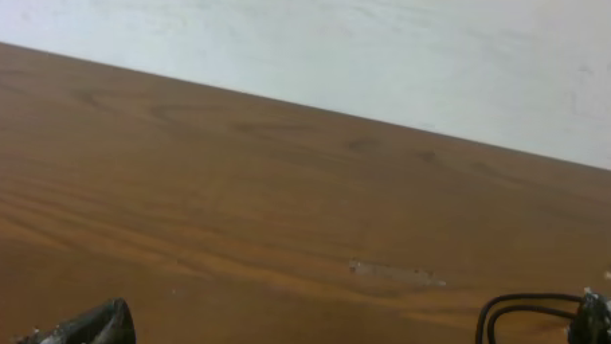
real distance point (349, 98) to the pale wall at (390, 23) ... 11 cm.
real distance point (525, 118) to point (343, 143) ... 26 cm.
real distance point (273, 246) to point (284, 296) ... 5 cm.
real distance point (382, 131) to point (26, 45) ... 50 cm.
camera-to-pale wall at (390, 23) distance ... 55 cm.
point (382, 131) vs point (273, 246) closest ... Point (273, 246).
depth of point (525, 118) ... 58 cm.
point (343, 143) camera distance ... 54 cm.
